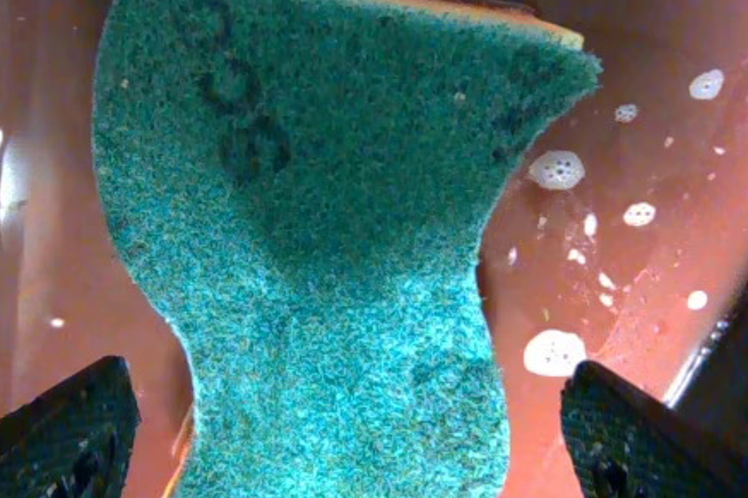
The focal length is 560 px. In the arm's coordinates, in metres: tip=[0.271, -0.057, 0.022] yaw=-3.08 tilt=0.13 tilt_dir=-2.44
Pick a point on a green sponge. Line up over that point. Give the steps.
Green sponge: pixel (320, 113)
Going straight down, the gripper lands at: (343, 382)
Error right in the picture ~ -0.004 m
Error up in the picture ~ 0.047 m
Picture right, in the arm's axes = (cos(yaw), sin(yaw)) = (cos(-3.08), sin(-3.08)) = (-0.998, -0.062)
Picture up, in the arm's axes = (-sin(yaw), cos(yaw)) = (0.062, -0.998)
Move = error right * picture right + error up * picture up = -0.004 * (-0.998, -0.062) + 0.047 * (0.062, -0.998) = (0.007, -0.047) m
New position = tip + move = (0.271, -0.057) + (0.007, -0.047) = (0.278, -0.104) m
Length of the move = sqrt(0.007**2 + (-0.047)**2) = 0.048 m
Lined up already (within 0.02 m)? 0.048 >= 0.02, so no
